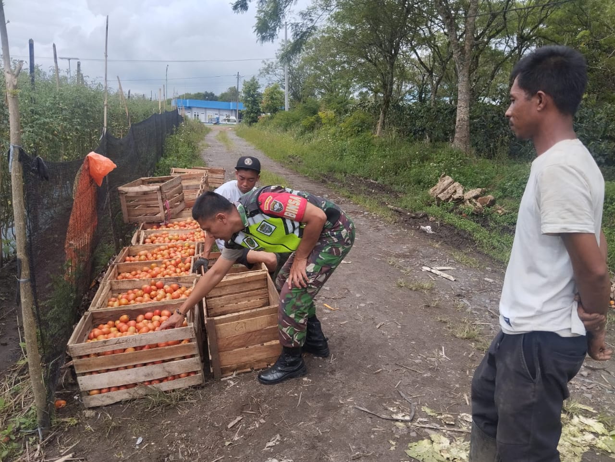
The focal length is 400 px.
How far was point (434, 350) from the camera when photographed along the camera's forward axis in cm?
421

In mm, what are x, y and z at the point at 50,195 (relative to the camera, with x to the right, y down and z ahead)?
(-2528, -345, 3932)

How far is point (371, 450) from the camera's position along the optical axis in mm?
2906

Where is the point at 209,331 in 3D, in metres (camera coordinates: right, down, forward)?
(-0.86, 0.88, 3.50)

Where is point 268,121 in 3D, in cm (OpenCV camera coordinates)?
(-355, -1005, 3672)

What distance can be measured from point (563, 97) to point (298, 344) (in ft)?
8.79

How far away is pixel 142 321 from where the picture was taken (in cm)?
373

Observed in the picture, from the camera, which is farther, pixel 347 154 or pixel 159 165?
pixel 347 154

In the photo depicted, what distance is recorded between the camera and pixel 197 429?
313cm

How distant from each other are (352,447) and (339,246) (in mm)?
1516

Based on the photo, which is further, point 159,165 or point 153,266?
point 159,165

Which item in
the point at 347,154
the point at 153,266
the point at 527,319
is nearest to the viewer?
the point at 527,319

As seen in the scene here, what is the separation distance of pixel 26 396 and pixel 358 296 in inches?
147

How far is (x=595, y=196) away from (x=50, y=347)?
4.09m

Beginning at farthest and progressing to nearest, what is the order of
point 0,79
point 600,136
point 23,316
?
point 600,136 > point 0,79 > point 23,316

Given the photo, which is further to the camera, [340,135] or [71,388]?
[340,135]

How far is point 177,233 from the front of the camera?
6.36 meters

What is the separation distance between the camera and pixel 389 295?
5520 millimetres

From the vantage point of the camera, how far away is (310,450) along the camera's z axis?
2.91m

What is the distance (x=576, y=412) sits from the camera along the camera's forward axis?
3.23m

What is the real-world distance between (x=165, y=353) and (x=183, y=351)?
147 mm

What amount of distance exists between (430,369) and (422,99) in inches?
773

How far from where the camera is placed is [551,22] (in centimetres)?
1606
